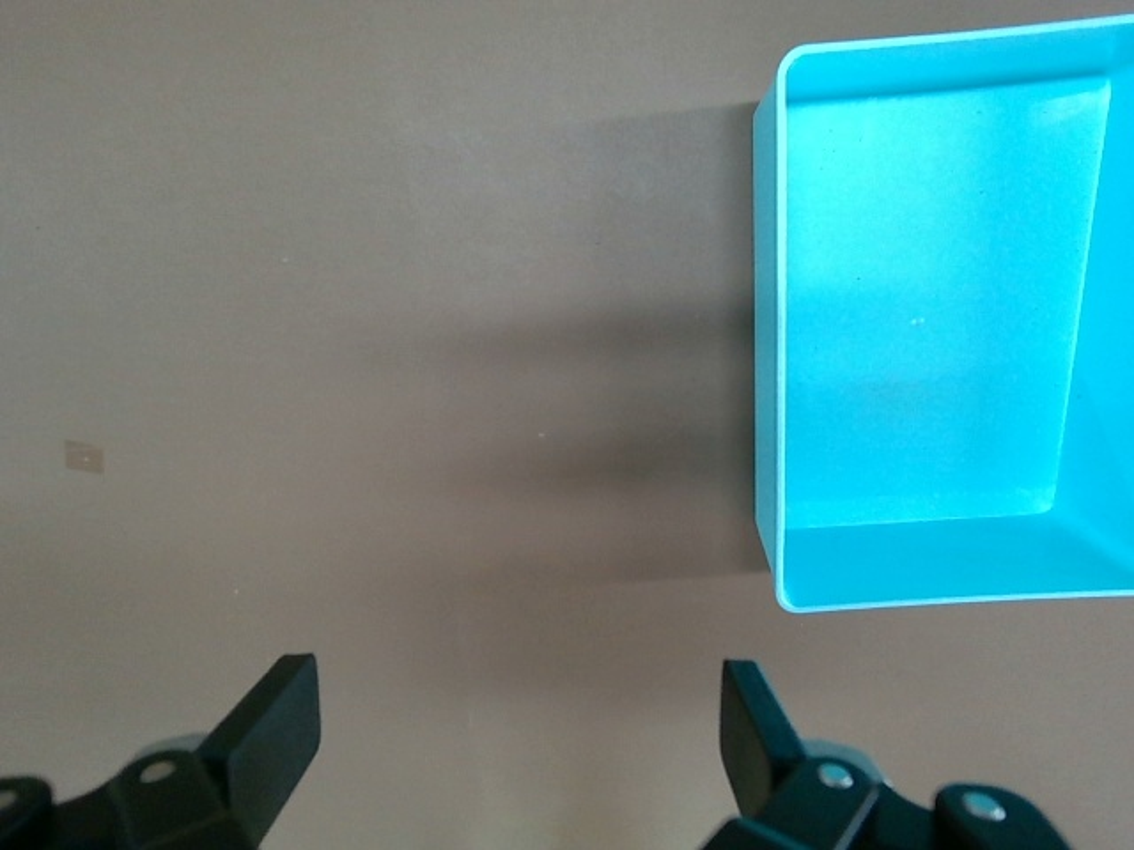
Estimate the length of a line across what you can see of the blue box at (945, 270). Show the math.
Actual size ≈ 31.7 cm
Opposite edges: (943, 36), (948, 601)
Size in the image = sqrt((948 - 943)^2 + (601 - 36)^2) = 565 px
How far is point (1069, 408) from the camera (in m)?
0.485
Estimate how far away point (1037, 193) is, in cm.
44.9
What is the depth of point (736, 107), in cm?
44.0
